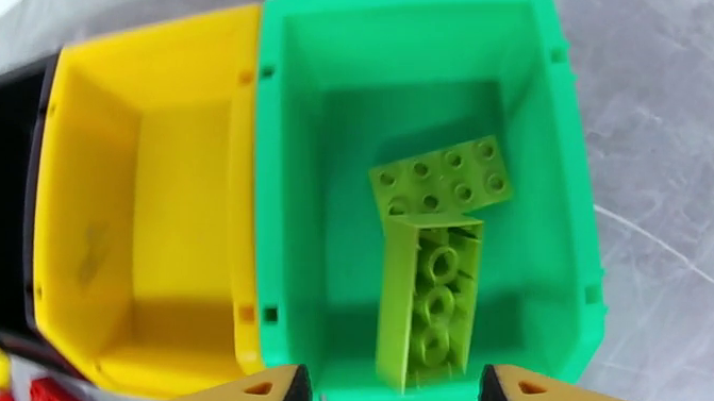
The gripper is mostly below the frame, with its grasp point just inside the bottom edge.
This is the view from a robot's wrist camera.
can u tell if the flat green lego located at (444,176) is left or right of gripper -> Right.
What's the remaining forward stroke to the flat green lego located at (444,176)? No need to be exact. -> 12 cm.
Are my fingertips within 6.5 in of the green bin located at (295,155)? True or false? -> True.
